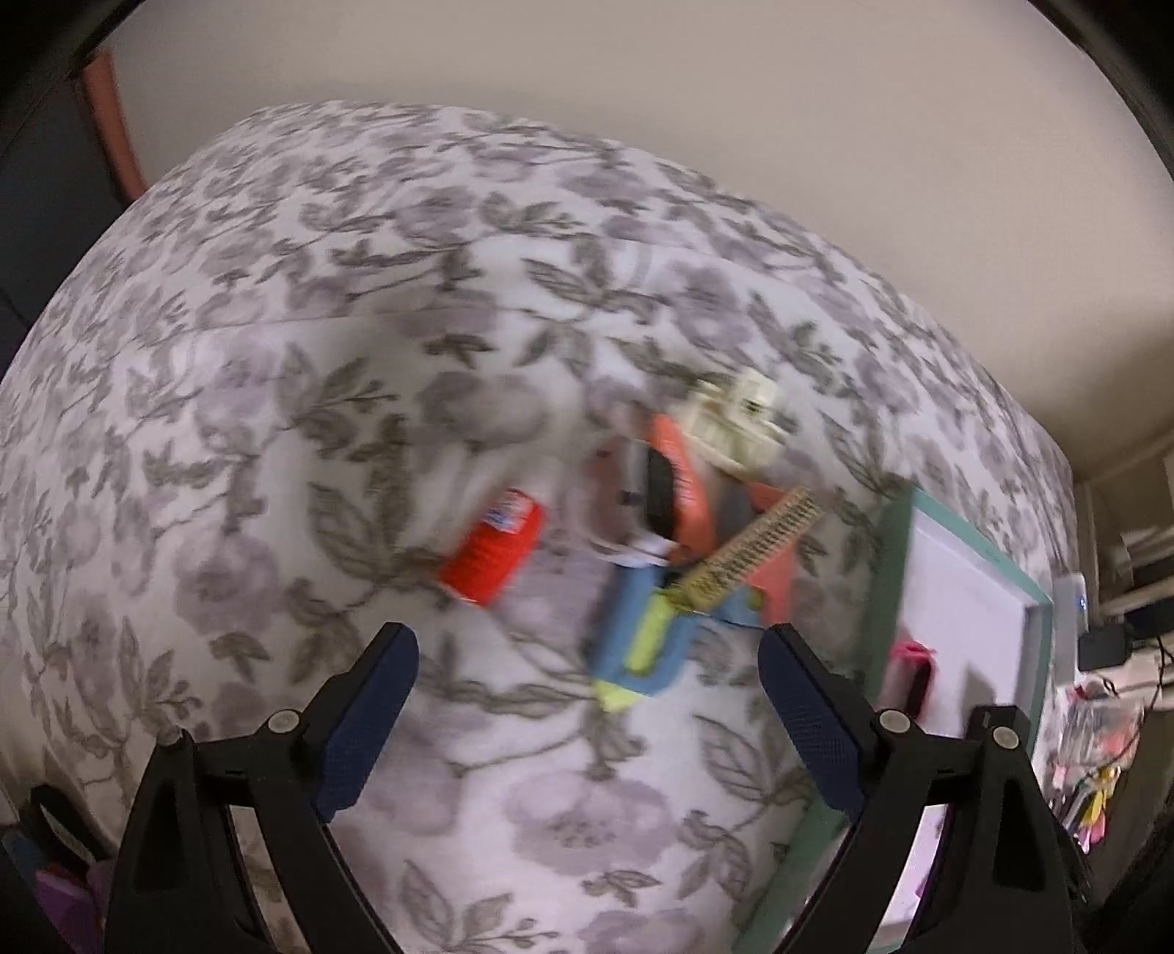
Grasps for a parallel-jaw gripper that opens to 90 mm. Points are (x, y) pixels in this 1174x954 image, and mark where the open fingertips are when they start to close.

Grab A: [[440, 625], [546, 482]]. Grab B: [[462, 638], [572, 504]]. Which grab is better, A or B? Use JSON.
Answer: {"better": "A", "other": "slips"}

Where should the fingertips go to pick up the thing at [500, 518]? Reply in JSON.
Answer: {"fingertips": [[453, 521], [539, 584]]}

